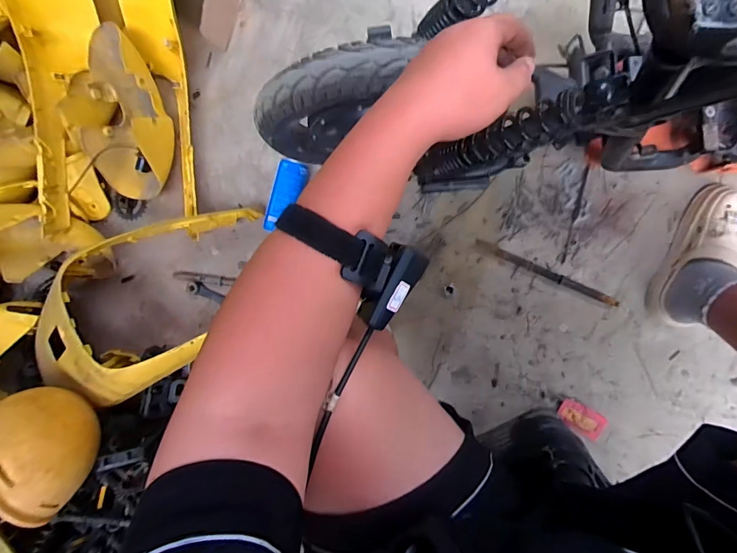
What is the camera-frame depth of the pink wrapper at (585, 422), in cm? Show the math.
Opposite edges: (559, 404), (603, 433)
Real size across the line of sight ≈ 10.3 cm
Apparent size = sqrt((603 - 559)^2 + (433 - 404)^2) = 53 px
Focal length ≈ 400 px
Distance from the camera = focal length * real size / apparent size = 400 * 10.3 / 53 = 77.7 cm
